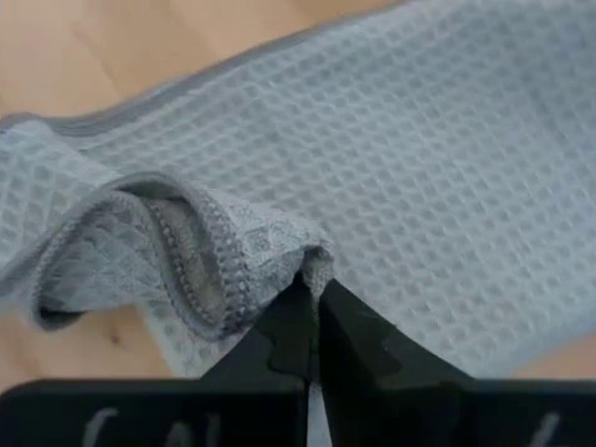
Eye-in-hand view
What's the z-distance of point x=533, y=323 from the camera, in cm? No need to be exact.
15 cm.

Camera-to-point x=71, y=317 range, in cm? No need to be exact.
15 cm.

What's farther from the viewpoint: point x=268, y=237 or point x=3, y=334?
Point x=3, y=334.

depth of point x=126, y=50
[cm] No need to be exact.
19 cm.

